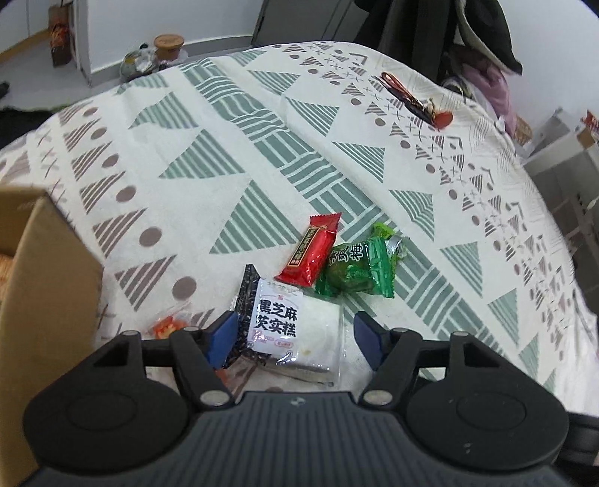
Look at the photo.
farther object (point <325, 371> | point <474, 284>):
point <474, 284>
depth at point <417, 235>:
258 mm
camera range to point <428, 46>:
438 mm
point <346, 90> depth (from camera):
357 mm
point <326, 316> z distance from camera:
169 mm
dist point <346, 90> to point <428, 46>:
315 mm
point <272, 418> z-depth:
53 mm
